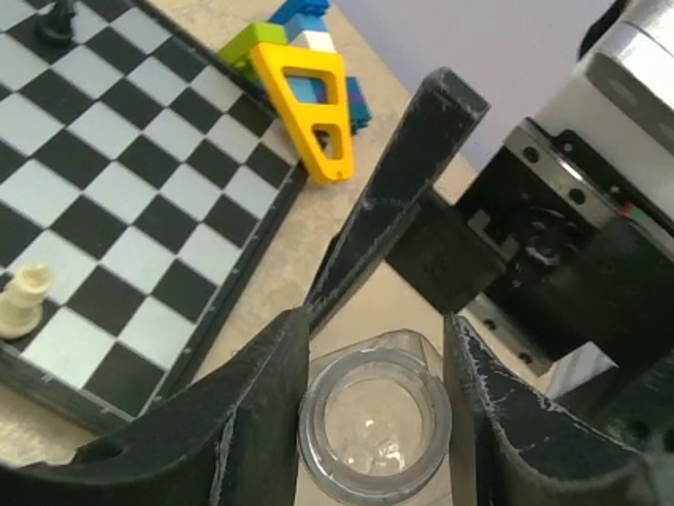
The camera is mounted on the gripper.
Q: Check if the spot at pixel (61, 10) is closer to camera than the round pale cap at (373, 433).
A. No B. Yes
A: A
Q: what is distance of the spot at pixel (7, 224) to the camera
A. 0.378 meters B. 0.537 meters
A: A
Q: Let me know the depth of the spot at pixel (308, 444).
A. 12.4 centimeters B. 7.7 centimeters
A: A
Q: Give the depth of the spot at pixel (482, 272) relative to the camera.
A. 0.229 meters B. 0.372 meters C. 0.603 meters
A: A
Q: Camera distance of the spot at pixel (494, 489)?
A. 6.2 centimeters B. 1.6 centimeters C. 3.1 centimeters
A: A
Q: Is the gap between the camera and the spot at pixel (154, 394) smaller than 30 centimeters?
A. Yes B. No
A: B
